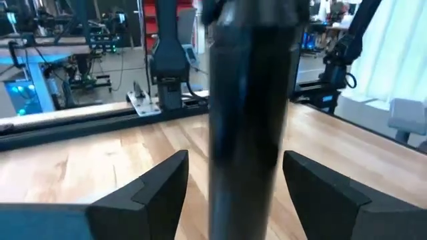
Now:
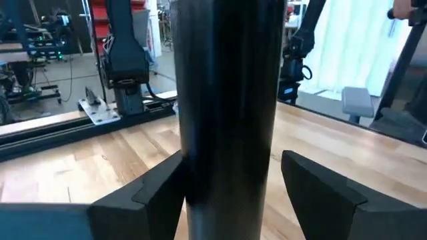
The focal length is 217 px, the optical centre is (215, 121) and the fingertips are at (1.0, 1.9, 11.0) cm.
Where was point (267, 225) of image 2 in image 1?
[279, 225]
